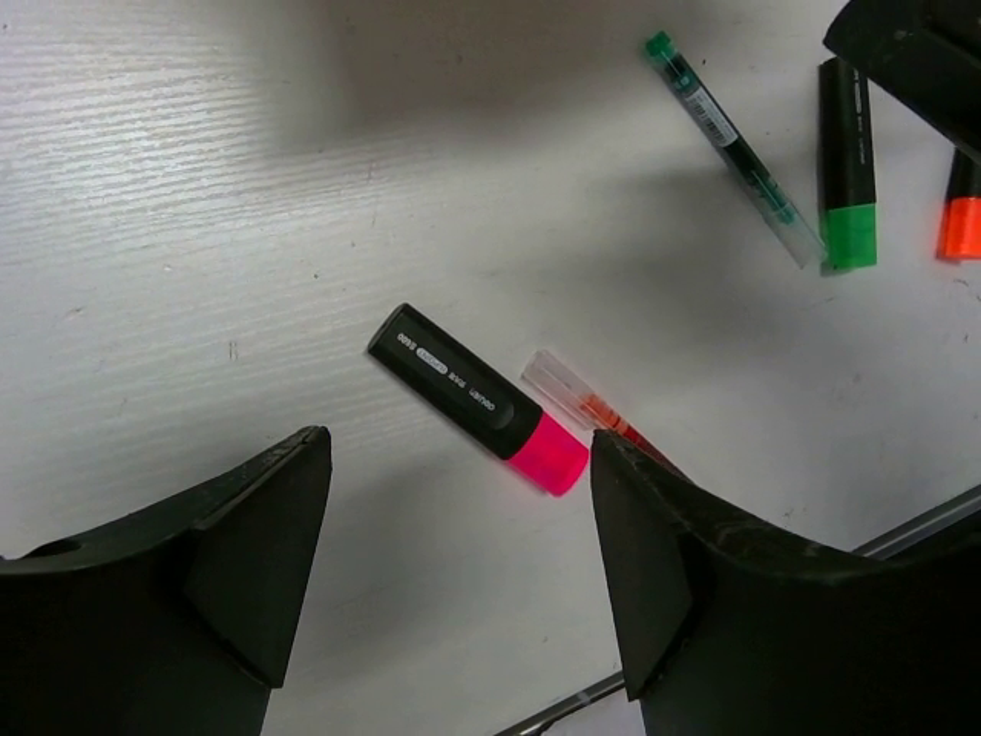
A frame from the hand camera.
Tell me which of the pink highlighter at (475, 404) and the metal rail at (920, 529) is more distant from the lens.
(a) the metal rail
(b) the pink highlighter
a
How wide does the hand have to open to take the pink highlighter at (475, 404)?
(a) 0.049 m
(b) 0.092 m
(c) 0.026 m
c
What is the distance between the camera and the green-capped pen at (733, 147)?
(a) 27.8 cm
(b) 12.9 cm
a
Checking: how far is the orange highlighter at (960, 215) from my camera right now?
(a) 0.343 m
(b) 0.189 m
a
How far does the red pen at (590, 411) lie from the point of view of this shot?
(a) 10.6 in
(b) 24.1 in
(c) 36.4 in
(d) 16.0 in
a
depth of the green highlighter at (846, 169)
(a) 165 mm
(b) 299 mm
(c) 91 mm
b
